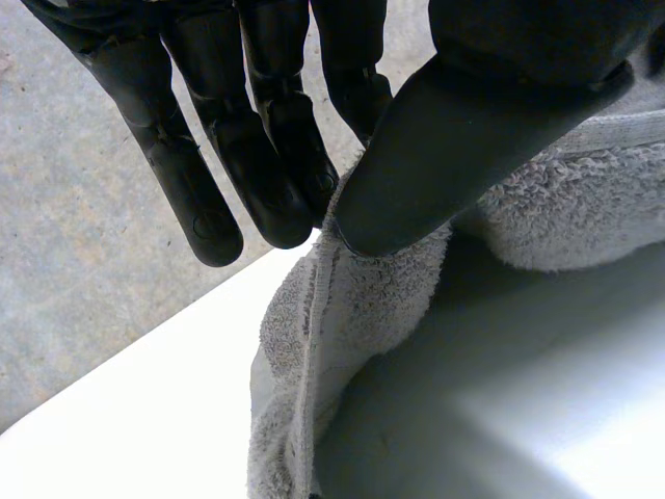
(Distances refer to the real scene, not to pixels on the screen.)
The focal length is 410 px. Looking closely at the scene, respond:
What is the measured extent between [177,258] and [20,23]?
36.8 centimetres

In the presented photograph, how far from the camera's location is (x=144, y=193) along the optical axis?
24.08 inches

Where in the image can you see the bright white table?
(157, 438)

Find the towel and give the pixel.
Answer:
(353,313)

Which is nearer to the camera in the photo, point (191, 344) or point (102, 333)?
point (191, 344)

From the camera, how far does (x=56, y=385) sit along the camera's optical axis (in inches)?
23.54

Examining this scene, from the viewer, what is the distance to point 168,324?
0.61 meters

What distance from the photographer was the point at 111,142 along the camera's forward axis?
1.927 feet

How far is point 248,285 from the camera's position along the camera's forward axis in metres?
0.59

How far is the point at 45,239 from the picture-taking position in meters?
0.57

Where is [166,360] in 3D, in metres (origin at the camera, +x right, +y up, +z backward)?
(-0.206, -0.133, -0.502)

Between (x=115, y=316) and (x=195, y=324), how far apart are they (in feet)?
0.51

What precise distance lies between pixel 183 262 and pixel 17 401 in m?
0.30

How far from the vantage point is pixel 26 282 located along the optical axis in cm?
57.0

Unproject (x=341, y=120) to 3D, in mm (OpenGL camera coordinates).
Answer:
(14, 232, -710)

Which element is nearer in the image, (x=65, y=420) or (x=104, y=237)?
(x=65, y=420)

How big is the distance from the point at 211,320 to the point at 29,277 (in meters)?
0.28

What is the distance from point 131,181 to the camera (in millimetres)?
603
